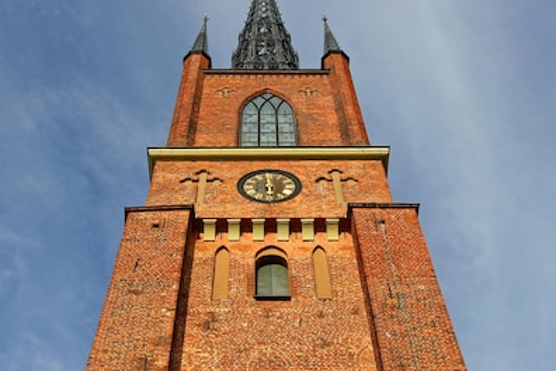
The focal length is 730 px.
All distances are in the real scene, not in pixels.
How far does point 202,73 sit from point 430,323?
1407cm

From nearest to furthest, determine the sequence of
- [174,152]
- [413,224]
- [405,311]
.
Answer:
1. [405,311]
2. [413,224]
3. [174,152]

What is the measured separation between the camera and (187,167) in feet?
57.5

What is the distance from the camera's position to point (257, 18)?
1395 inches

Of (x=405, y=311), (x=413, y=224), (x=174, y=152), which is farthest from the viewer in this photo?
(x=174, y=152)

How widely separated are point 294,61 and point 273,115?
10850 millimetres

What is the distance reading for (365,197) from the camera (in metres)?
16.4

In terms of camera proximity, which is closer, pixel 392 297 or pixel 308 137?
pixel 392 297

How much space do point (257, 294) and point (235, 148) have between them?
17.8 feet

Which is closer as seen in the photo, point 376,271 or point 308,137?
point 376,271

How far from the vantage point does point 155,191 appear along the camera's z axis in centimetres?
1654

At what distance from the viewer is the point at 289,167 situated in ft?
57.9

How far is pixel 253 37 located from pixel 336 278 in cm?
2120

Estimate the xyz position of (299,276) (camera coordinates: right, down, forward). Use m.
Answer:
(0.42, 1.73, 13.95)

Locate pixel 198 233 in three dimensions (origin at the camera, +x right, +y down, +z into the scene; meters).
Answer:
(-1.65, 1.01, 15.16)

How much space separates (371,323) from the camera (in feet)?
39.6

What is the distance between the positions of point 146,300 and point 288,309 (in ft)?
8.34

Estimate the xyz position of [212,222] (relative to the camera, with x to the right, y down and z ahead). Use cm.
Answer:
(-136, 77, 1517)

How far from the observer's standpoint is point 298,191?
16535 millimetres

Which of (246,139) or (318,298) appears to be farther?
(246,139)

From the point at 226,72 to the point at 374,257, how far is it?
11891 millimetres

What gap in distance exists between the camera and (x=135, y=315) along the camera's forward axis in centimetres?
1191

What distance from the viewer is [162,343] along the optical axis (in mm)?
11256
